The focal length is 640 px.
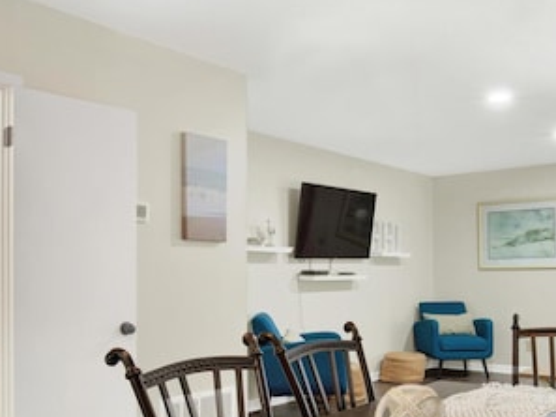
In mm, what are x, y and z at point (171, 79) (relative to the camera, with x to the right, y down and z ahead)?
(-560, -685, 3645)

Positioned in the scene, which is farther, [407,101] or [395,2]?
[407,101]

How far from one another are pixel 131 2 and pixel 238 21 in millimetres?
491

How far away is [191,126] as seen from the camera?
371 cm

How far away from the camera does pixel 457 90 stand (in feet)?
13.9

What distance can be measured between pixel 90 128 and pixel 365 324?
425 centimetres

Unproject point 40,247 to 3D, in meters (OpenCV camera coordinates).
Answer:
(-1.04, 0.18, 2.97)

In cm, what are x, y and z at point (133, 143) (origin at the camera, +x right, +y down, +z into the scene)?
(-71, -32, 337)

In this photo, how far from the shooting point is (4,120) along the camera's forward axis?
9.84 feet

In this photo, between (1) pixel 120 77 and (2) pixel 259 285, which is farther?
(2) pixel 259 285

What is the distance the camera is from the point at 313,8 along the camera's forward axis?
305 cm

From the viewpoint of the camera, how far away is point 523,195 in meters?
7.12

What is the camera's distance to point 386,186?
7190 millimetres

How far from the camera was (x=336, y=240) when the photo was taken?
246 inches

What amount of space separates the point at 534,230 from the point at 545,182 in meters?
0.56

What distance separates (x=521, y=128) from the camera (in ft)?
17.3

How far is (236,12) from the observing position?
3.13 metres

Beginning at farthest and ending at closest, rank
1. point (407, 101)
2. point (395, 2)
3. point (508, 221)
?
1. point (508, 221)
2. point (407, 101)
3. point (395, 2)

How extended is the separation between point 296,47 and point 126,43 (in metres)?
0.87

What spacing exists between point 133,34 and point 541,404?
8.64ft

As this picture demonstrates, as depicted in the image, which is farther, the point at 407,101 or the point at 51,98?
the point at 407,101

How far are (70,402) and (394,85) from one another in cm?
267

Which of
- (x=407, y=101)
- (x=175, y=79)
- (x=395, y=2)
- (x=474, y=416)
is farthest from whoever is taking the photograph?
(x=407, y=101)
